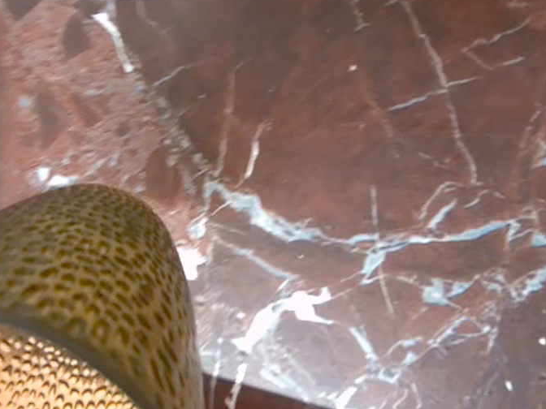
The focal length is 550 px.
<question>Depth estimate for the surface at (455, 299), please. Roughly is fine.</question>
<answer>21 cm.</answer>
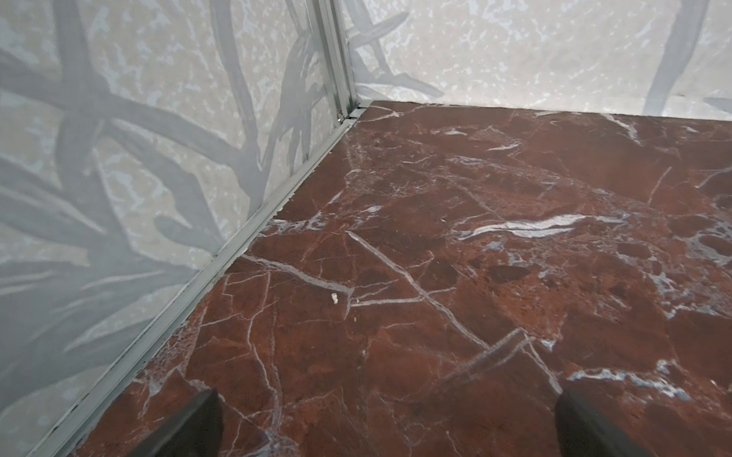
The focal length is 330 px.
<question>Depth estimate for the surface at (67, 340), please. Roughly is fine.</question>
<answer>27 cm.</answer>
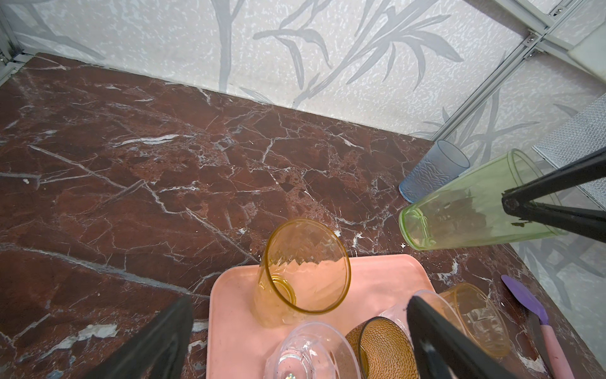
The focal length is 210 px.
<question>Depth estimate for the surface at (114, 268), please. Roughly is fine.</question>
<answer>26 cm.</answer>
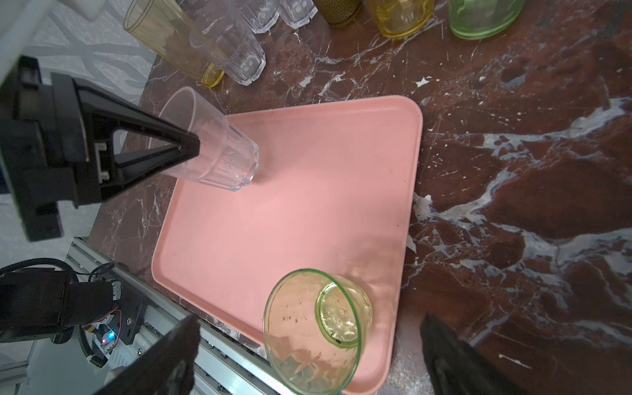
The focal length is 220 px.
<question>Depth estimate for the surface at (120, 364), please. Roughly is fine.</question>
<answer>36 cm.</answer>
